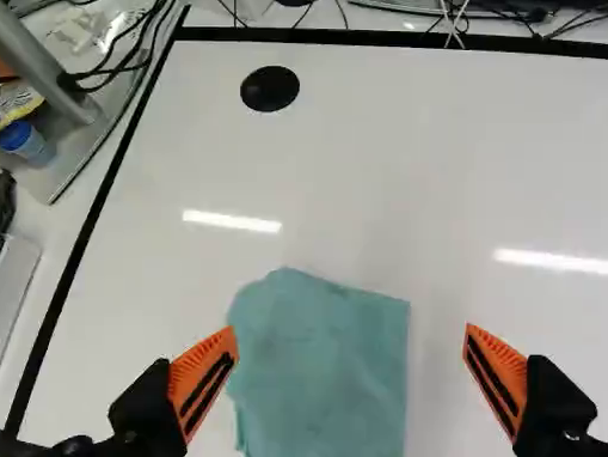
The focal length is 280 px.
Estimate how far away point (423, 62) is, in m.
0.424
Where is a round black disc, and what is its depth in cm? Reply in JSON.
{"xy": [270, 87], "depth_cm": 42.4}
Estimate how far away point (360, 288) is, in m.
0.325
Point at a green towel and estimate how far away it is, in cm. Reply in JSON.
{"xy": [315, 387], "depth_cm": 27.7}
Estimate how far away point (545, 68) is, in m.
0.409
